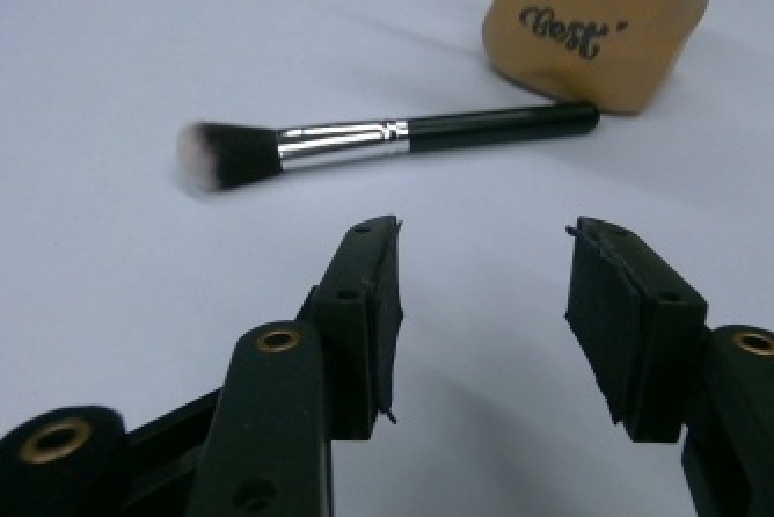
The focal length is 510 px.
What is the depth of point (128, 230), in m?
0.165
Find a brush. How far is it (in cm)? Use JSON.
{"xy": [232, 154], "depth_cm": 16.8}
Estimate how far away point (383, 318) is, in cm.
8.2
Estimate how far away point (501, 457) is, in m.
0.122
